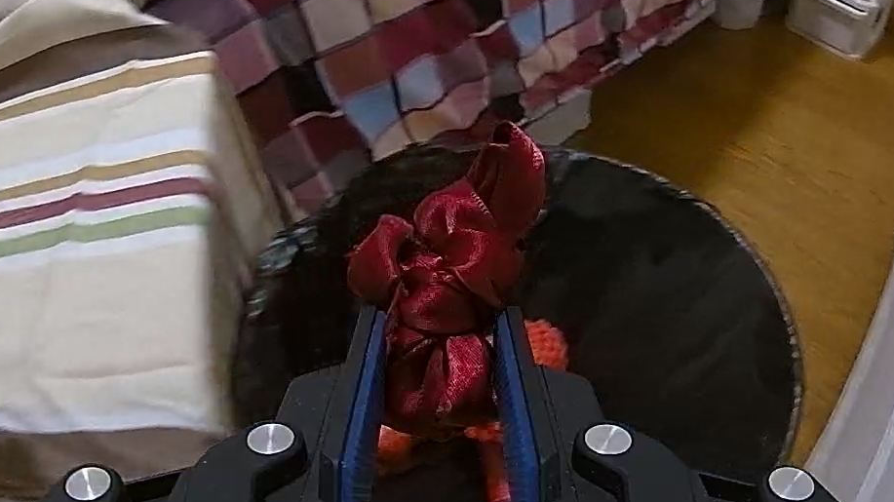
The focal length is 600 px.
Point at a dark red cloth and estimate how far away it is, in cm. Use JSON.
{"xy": [443, 272], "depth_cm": 11.9}
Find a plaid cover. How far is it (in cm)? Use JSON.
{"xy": [459, 13], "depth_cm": 67.4}
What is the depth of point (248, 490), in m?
0.066
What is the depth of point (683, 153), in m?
1.187
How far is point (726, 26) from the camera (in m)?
1.539
